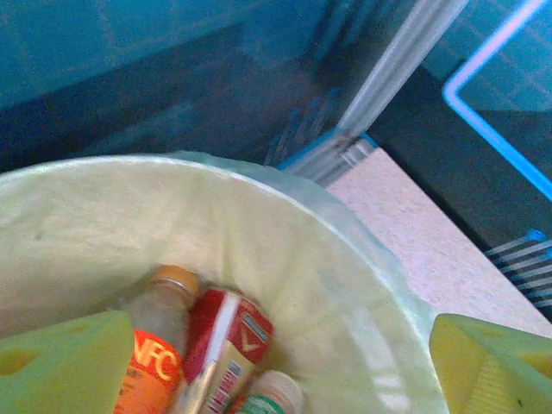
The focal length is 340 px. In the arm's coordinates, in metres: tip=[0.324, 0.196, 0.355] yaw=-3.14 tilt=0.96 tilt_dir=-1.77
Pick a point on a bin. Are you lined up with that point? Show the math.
Bin: pixel (345, 260)
Where the gripper would land if lowered vertically: (214, 355)
Error right in the picture ≈ 0.050 m
Error up in the picture ≈ 0.041 m
Picture right, in the arm's axes = (cos(yaw), sin(yaw)) = (cos(-3.14), sin(-3.14)) = (-1.000, -0.002)
Picture up, in the arm's axes = (-sin(yaw), cos(yaw)) = (0.002, -1.000)
Move = error right · picture right + error up · picture up = 0.050 · (-1.000, -0.002) + 0.041 · (0.002, -1.000) = (-0.050, -0.041) m
Target = tip + move = (0.324, 0.196) + (-0.050, -0.041) = (0.274, 0.155) m
Length of the move = √((-0.050)² + (-0.041)²) = 0.065 m
Lined up (within 0.02 m)? 0.065 ≥ 0.02, so no
